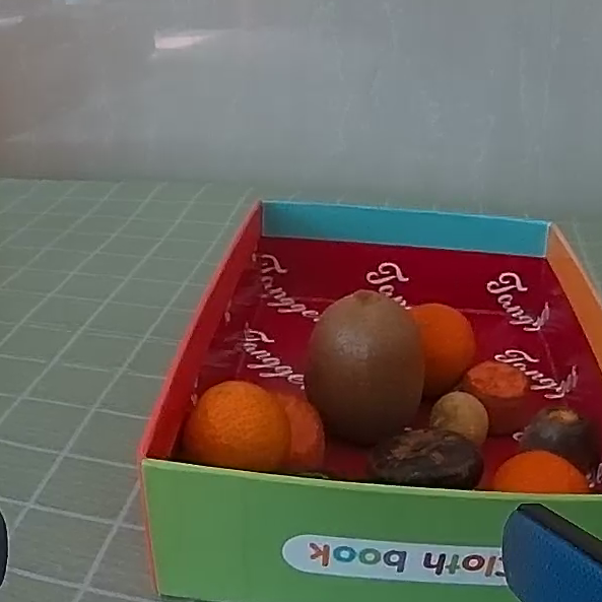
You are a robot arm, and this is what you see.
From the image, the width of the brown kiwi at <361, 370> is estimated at 46 mm.
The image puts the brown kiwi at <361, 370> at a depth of 286 mm.
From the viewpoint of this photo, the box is 215 mm away.
